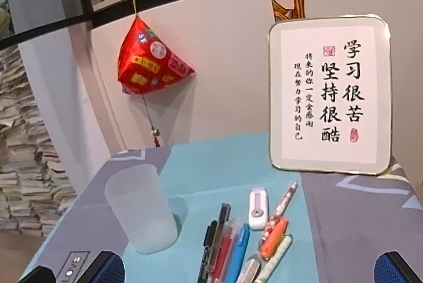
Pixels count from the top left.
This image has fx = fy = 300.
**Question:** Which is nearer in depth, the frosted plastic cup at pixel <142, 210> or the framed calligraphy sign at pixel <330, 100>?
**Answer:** Of the two, the frosted plastic cup at pixel <142, 210> and the framed calligraphy sign at pixel <330, 100>, the one nearest the camera is the frosted plastic cup.

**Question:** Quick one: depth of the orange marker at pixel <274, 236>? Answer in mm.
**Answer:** The estimated depth of the orange marker at pixel <274, 236> from the camera is 345 millimetres.

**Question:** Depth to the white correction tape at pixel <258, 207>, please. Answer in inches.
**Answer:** The white correction tape at pixel <258, 207> is at a depth of 15.5 inches.

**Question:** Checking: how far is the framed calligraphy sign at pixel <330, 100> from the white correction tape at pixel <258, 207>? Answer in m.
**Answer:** The white correction tape at pixel <258, 207> lies at a distance from the framed calligraphy sign at pixel <330, 100> of about 0.193 metres.

